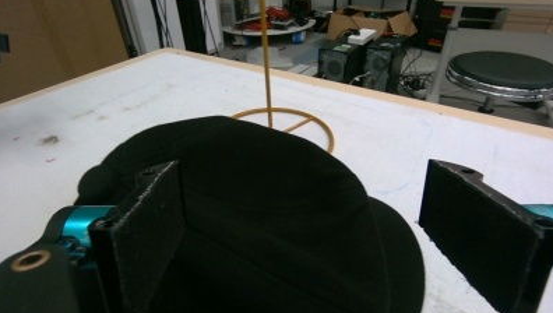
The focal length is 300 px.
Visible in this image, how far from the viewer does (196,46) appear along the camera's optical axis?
4.773ft

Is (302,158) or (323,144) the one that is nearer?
(302,158)

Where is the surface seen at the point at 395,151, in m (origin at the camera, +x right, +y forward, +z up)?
(0.140, 0.358, 0.006)

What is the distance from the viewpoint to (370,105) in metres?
0.45

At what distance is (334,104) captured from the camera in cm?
46.0

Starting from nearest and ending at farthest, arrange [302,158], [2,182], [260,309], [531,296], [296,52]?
[531,296]
[260,309]
[302,158]
[2,182]
[296,52]

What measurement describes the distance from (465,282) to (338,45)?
1.58m

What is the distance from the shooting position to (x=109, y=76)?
59.0 centimetres

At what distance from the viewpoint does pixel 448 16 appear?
2.41 metres

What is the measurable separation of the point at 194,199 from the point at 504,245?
0.455ft

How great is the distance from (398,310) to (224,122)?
0.17 m

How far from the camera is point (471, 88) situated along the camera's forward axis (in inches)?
37.03

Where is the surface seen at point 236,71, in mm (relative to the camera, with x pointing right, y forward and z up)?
(-77, 585, 163)

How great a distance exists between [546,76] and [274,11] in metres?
2.39

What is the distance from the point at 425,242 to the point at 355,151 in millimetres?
136

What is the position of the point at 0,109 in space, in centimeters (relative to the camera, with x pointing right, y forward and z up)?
(-45.2, 48.7, 7.7)

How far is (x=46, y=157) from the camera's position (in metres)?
0.37

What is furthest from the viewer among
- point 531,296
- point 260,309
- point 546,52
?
point 546,52

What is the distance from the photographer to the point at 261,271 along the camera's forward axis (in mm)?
136

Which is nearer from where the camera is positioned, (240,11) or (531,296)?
(531,296)

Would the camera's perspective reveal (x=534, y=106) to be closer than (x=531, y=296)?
No

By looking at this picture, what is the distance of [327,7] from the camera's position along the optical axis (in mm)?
3110

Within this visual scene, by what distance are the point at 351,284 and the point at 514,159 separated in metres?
0.30
